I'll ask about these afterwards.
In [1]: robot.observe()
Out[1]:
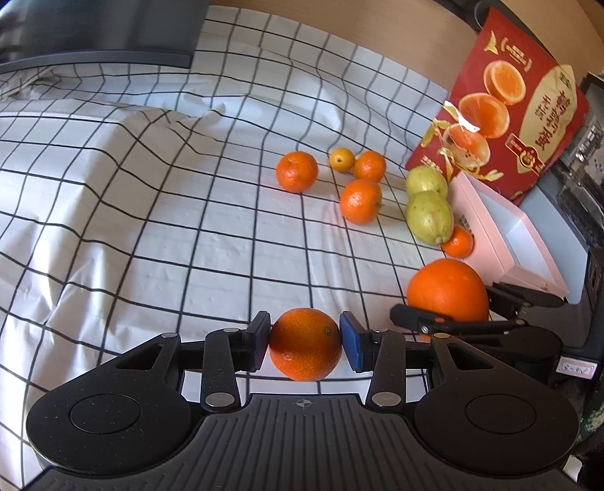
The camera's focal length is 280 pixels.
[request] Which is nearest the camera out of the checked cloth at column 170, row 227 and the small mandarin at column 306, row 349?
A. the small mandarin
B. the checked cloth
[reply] A
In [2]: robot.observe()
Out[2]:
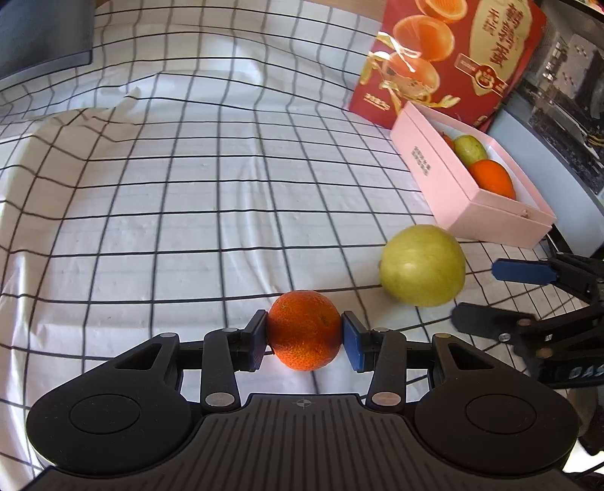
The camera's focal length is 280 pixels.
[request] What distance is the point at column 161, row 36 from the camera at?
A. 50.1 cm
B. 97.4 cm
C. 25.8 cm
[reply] C
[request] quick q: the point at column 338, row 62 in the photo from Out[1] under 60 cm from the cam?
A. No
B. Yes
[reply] B
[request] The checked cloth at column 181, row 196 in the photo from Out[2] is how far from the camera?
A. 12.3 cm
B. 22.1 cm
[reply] B
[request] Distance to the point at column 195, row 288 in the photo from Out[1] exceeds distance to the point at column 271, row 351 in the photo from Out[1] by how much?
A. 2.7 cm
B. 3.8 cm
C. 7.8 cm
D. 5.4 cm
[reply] D
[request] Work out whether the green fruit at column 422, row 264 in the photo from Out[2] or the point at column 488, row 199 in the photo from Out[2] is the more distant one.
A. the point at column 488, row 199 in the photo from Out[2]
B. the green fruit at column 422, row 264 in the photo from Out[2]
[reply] A
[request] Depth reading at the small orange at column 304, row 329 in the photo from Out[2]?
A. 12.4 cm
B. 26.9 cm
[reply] A
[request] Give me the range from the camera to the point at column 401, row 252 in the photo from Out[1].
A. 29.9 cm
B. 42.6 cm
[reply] A
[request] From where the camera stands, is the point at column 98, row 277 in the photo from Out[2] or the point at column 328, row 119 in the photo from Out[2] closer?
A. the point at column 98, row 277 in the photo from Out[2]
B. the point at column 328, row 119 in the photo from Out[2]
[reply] A
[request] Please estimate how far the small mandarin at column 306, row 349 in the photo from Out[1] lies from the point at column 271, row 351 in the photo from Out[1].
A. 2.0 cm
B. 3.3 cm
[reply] A
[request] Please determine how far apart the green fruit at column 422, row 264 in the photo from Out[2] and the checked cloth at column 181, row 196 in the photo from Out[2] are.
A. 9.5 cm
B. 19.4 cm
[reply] B
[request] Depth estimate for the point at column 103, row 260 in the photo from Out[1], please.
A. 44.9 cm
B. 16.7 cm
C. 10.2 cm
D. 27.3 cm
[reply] B
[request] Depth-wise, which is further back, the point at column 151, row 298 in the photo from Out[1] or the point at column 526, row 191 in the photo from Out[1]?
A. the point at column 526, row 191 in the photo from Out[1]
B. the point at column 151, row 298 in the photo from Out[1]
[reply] A
